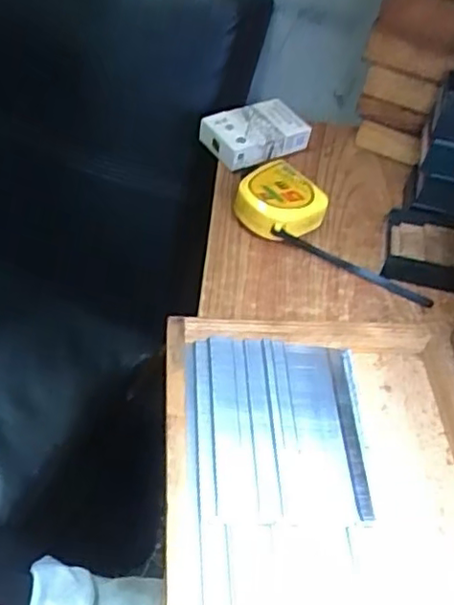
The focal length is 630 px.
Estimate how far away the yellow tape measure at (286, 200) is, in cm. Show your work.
Endpoints: (233, 201), (328, 201)
Physical size ~ 7.9 cm
Apparent size = 328 - 233 = 95 px
Depth = focal length * physical size / apparent size = 630 * 7.9 / 95 = 52.4 cm
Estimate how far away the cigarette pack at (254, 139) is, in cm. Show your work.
Endpoints: (205, 147), (304, 120)
Physical size ~ 9.6 cm
Apparent size = sqrt((304 - 205)**2 + (147 - 120)**2) = 103 px
Depth = focal length * physical size / apparent size = 630 * 9.6 / 103 = 58.7 cm
